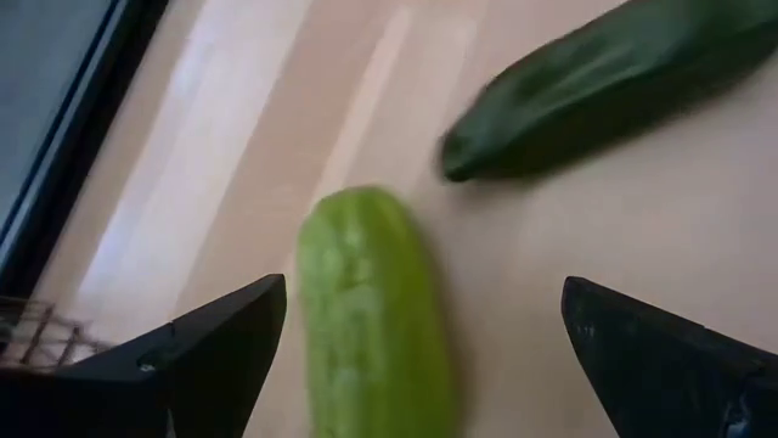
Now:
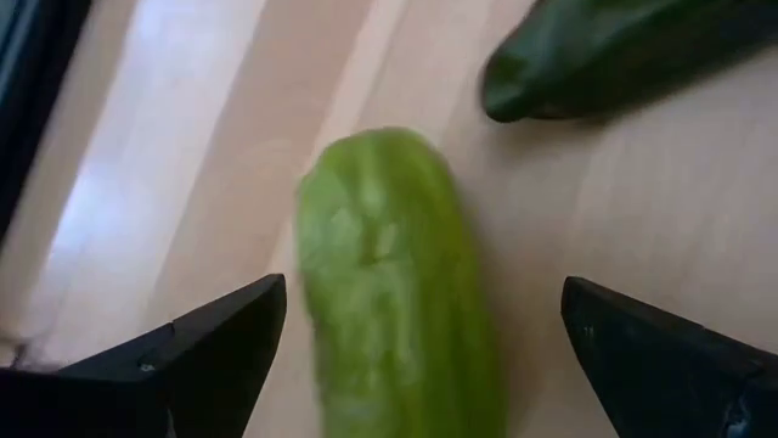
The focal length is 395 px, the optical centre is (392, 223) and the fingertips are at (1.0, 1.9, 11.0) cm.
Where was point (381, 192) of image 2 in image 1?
[360, 233]
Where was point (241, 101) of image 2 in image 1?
[257, 153]
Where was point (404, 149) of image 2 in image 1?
[379, 201]
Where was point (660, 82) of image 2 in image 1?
[574, 153]
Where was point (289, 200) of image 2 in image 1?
[292, 235]
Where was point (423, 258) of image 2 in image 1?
[389, 285]
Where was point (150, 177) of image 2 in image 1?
[177, 211]
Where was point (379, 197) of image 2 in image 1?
[359, 236]
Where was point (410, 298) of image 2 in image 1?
[379, 314]
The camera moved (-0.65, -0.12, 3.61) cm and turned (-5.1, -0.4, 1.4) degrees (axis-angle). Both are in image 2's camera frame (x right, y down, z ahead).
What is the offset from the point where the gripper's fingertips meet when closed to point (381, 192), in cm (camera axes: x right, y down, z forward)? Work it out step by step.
Same point in image 1: (360, 233)
Lens distortion: small, but the point shifts too little to triangulate reliably
Depth by eye ~ 10.1 cm
Right of the camera = (x - centre x) * depth / focal length = (381 - 392) * 10.1 / 395 = -0.3 cm
Down from the camera = (y - centre y) * depth / focal length = (192 - 223) * 10.1 / 395 = -0.8 cm
Offset = (right, down, depth) - fingertips = (-0.3, -0.8, 10.1) - (1.0, 1.9, 11.0) = (-1.3, -2.7, -0.9) cm
Is that point where the fingertips would close? no
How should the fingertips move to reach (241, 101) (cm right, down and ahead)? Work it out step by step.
Same point in image 1: (257, 153)
Lens distortion: small
Without the rotation = (257, 153) rotated by (5.1, 0.4, -1.4) degrees = (255, 120)
Disparity in y = 120 - 101 = 19 px
Pixels from centre = 120 - 223 = -103 px
Depth = (focal length * move down - pixels from centre * move ahead) / disparity = (395 * (-0.12) - (-103) * 3.61) / 19 = (-47.4 - (-371.83)) / 19 = 324.43 / 19 = 17.1 cm
Right of the camera = (x - centre x) * depth / focal length = (241 - 392) * 17.1 / 395 = -6.5 cm
Down from the camera = (y - centre y) * depth / focal length = (101 - 223) * 17.1 / 395 = -5.3 cm
Offset = (right, down, depth) - fingertips = (-6.5, -5.3, 17.1) - (1.0, 1.9, 11.0) = (-7.5, -7.2, 6.1) cm
Is that point where the fingertips would close? no
